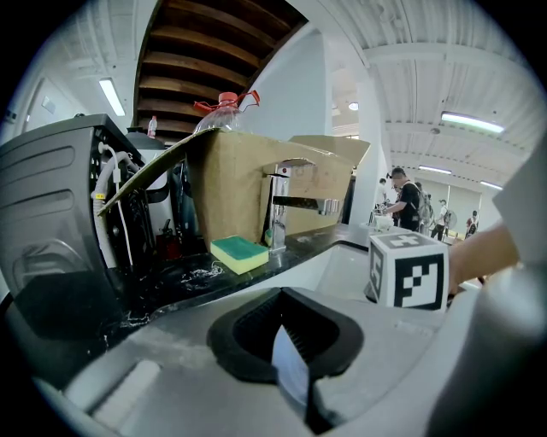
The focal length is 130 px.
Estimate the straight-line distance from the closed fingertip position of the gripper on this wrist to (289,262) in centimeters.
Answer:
11.5

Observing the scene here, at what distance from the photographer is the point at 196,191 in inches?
13.41

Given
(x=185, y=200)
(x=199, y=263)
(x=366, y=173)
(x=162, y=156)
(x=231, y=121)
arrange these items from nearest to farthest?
(x=162, y=156)
(x=199, y=263)
(x=231, y=121)
(x=185, y=200)
(x=366, y=173)

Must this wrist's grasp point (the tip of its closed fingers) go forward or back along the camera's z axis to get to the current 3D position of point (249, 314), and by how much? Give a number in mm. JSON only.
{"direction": "back", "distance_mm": 47}

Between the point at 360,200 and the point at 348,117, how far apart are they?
367.1cm

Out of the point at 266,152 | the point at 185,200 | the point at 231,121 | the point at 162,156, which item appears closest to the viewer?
the point at 162,156

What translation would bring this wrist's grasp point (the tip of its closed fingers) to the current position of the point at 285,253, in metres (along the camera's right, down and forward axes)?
(0.012, 0.013, 0.147)

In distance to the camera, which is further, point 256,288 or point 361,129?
point 361,129

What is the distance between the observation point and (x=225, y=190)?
237 millimetres

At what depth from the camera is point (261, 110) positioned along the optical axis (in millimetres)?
1135

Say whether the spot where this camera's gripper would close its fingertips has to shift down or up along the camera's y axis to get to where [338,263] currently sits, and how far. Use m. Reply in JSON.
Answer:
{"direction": "down", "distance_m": 0.071}

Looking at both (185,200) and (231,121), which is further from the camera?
(185,200)

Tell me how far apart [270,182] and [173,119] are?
6.765 feet

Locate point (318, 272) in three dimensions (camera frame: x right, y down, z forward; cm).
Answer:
(10.6, 13.1, 30.2)

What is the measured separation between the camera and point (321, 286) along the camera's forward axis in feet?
1.049

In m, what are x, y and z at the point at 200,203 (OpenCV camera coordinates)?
(-0.211, -0.048, 0.328)

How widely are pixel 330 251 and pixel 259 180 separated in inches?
10.15

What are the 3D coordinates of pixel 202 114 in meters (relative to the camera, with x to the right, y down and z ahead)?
(-0.931, -1.352, 1.236)

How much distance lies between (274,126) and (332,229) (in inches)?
42.13

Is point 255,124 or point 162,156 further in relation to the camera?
point 255,124

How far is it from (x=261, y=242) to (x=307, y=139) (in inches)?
31.80

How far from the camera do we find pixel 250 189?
0.826 ft

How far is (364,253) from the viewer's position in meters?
0.309

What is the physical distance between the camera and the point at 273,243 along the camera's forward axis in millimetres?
250

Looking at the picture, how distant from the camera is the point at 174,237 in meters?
0.631

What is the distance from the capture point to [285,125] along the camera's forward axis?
0.942 metres

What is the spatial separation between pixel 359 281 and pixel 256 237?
29.9 centimetres
